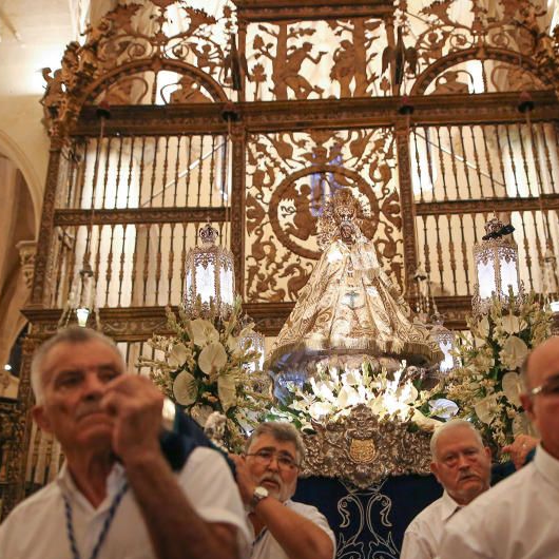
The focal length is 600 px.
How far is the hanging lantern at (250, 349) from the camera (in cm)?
426.2
